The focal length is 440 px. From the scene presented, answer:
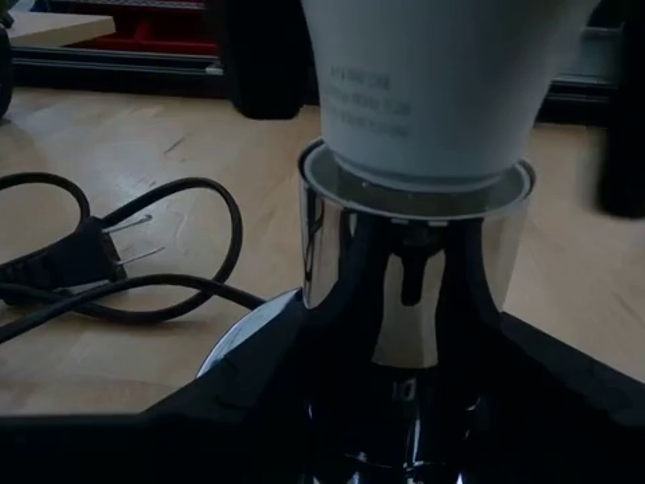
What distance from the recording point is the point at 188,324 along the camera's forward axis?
17.1 centimetres

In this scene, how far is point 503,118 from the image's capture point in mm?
63

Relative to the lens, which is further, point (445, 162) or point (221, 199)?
point (221, 199)

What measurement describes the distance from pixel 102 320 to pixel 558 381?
0.163m

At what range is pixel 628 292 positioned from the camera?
0.184 m

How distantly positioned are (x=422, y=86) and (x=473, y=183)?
1.9 centimetres

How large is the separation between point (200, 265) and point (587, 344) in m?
0.166

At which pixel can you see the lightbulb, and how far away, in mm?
(437, 86), 60 mm

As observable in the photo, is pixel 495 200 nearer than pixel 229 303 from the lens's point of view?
Yes

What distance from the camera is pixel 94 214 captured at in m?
0.245

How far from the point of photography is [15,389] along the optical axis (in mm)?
145

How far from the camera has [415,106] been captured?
63mm

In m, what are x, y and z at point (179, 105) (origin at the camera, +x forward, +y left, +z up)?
(0.433, 0.138, 0.133)

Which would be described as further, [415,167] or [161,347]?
[161,347]

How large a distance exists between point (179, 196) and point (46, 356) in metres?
0.126

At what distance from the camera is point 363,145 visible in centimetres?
7.1

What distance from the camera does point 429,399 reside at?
0.086m

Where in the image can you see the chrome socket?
(410, 288)

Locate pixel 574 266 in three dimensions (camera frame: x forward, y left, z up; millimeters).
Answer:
(202, -122, -12)
